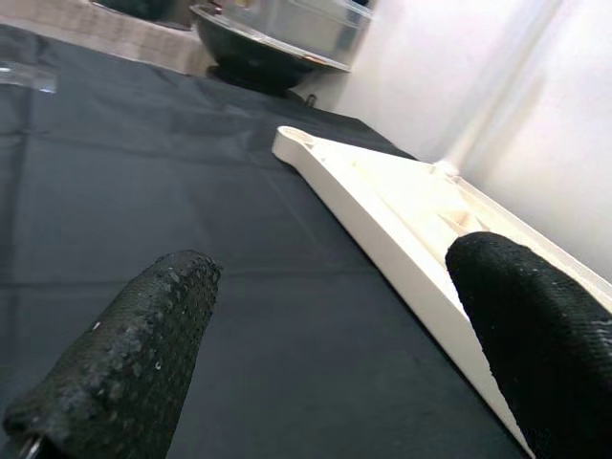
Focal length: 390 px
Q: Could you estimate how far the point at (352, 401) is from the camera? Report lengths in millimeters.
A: about 231 mm
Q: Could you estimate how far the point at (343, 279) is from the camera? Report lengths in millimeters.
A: about 344 mm
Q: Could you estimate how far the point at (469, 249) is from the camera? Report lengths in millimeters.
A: about 94 mm
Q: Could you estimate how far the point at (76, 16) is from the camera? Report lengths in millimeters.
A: about 954 mm
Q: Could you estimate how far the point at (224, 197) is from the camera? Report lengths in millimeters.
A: about 386 mm
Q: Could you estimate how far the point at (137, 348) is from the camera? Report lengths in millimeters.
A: about 62 mm
